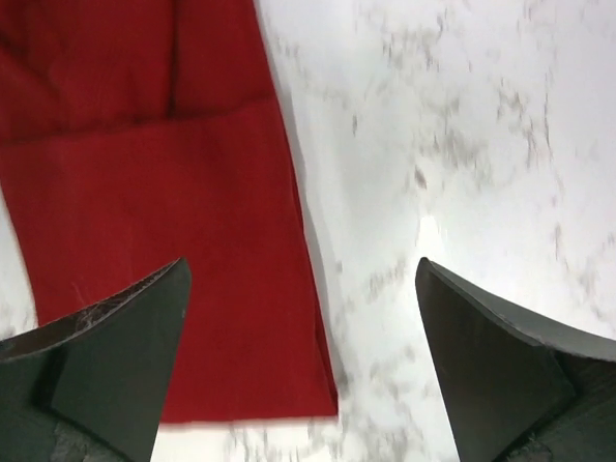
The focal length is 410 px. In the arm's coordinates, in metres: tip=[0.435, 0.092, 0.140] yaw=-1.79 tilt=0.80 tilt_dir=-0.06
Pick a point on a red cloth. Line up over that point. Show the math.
Red cloth: at (139, 151)
Going straight down, the gripper lands at: (334, 230)
Offset right in the picture ≈ -0.124 m
Offset up in the picture ≈ 0.054 m
Picture right, in the arm's axes = (cos(yaw), sin(yaw)) = (cos(-1.79), sin(-1.79)) = (-0.217, -0.976)
Picture up, in the arm's axes = (-sin(yaw), cos(yaw)) = (0.976, -0.217)
Move = offset right * picture right + offset up * picture up = -0.124 * (-0.217, -0.976) + 0.054 * (0.976, -0.217) = (0.080, 0.109) m
New position = tip + move = (0.435, 0.092) + (0.080, 0.109) = (0.515, 0.201) m
Distance to move = sqrt(0.080^2 + 0.109^2) = 0.135 m
Lined up to begin with (within 0.02 m)? 0.135 >= 0.02, so no
